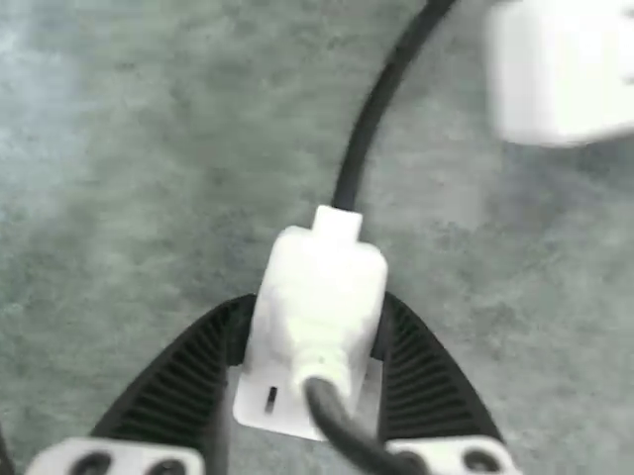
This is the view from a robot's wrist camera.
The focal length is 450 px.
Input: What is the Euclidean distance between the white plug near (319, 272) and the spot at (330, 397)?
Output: 3.3cm
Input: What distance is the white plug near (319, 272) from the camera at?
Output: 11.6cm
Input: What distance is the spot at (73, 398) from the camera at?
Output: 14.4cm
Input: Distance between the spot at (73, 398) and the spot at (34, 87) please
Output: 9.4cm
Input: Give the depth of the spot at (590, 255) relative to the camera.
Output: 12.8cm
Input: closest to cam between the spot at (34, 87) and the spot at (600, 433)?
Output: The spot at (34, 87)
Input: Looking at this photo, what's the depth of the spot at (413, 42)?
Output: 11.3cm
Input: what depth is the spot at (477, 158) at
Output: 12.0cm
